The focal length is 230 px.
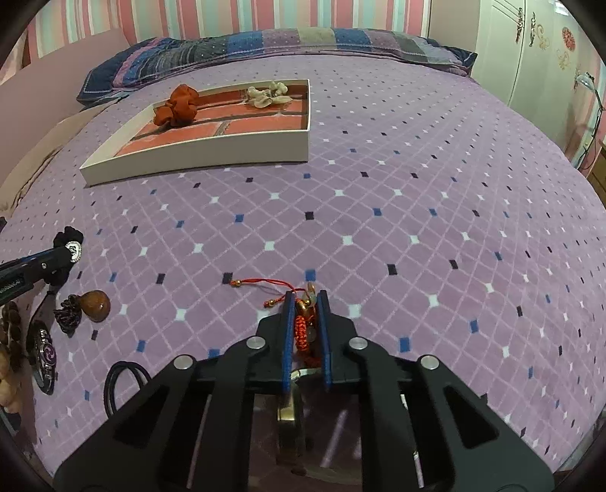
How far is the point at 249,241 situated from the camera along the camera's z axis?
16.3 centimetres

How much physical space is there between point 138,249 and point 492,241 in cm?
30.7

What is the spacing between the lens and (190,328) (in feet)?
0.406

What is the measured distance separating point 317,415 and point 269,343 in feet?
0.199

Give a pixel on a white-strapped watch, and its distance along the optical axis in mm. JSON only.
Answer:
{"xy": [290, 409], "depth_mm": 66}

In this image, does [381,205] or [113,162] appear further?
[113,162]

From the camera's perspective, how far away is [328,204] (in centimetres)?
18.5

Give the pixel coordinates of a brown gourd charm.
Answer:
[95,305]

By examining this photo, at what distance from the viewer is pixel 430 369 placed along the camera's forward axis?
0.179 feet

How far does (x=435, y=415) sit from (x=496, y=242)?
0.619 feet

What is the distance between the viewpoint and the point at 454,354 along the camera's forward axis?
0.107 meters

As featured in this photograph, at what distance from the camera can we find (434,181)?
0.685ft

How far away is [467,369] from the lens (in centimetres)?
9.9

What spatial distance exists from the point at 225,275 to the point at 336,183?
12.2cm

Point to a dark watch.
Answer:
(46, 354)

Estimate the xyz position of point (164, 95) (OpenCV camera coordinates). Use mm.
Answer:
(-414, -436, 513)

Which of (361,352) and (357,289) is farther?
(357,289)

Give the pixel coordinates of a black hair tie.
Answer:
(121, 386)

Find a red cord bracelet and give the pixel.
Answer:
(301, 327)

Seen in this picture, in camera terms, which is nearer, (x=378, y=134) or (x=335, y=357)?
(x=335, y=357)

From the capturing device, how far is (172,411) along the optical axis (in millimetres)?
40

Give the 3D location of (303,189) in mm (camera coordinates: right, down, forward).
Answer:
(1, -44, 197)
